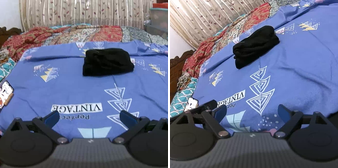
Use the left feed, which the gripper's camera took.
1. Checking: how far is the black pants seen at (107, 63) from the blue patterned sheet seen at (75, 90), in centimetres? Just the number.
18.0
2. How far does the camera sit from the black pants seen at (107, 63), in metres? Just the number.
0.404
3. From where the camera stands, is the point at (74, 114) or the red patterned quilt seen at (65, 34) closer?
point at (74, 114)
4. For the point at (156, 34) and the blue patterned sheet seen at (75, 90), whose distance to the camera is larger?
point at (156, 34)
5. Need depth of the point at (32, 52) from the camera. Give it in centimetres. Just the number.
73.0
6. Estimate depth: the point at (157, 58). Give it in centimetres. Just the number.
53.8
